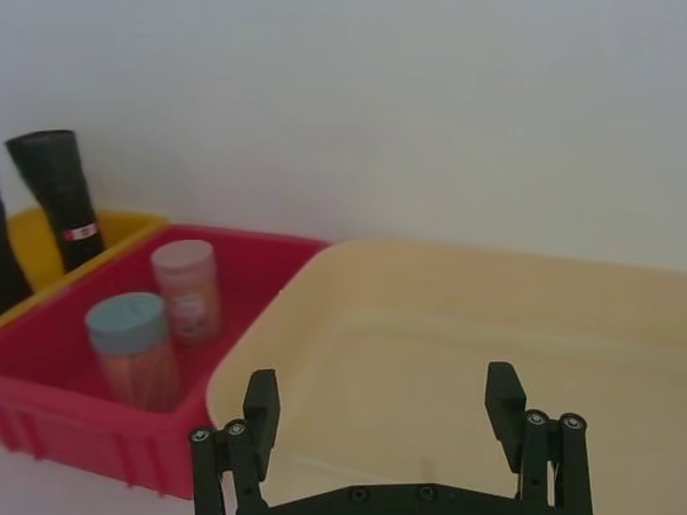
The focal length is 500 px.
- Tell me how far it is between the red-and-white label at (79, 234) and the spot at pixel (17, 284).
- Approximately 88 mm
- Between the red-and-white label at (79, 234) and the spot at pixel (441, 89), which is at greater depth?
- The red-and-white label at (79, 234)
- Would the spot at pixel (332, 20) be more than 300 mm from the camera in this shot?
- Yes
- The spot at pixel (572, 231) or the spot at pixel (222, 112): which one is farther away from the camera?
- The spot at pixel (222, 112)
